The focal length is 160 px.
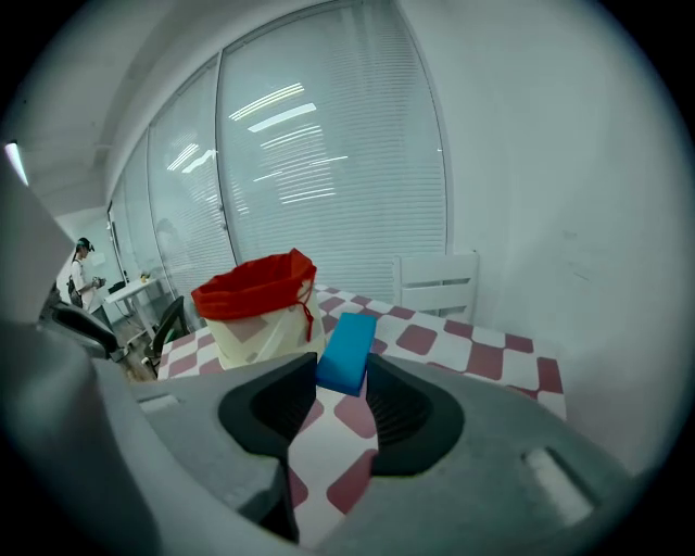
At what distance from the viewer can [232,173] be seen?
0.700 metres

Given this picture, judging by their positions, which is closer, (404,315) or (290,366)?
(290,366)

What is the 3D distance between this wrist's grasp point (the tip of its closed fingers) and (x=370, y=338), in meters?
0.031

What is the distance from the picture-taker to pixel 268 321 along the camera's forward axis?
17.3cm

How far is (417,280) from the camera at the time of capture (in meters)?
0.617

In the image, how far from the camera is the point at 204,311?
0.157 m

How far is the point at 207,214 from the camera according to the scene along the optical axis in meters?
0.805

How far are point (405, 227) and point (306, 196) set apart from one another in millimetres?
445

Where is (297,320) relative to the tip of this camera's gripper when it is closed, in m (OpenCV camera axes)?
(-0.051, 0.004, 0.091)

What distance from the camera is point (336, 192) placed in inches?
25.34

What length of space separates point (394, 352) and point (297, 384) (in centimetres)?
26.2

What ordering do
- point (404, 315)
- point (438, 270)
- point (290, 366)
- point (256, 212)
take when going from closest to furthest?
point (290, 366), point (404, 315), point (438, 270), point (256, 212)

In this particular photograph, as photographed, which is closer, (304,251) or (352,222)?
(352,222)

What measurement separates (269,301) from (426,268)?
59.5 centimetres

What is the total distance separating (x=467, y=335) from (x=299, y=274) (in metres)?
0.361

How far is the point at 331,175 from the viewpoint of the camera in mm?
623

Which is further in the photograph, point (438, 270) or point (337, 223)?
point (337, 223)

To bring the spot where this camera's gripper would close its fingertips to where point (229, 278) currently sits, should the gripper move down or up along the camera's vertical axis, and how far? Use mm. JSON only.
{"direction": "up", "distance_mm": 47}

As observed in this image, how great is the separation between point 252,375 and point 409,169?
73.2 cm

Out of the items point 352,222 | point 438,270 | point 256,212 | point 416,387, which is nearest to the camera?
point 416,387

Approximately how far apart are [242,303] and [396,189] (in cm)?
65.0

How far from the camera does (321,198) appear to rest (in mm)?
664

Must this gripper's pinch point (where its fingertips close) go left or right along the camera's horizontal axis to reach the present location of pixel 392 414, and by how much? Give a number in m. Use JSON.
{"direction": "right", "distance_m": 0.036}

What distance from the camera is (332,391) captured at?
0.232 m

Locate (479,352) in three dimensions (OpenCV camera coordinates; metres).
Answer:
(0.261, 0.148, 0.244)

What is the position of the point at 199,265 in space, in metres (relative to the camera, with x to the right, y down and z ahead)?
(-1.051, -0.071, 0.969)

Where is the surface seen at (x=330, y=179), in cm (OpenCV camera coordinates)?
(-5.3, -40.1, 63.0)
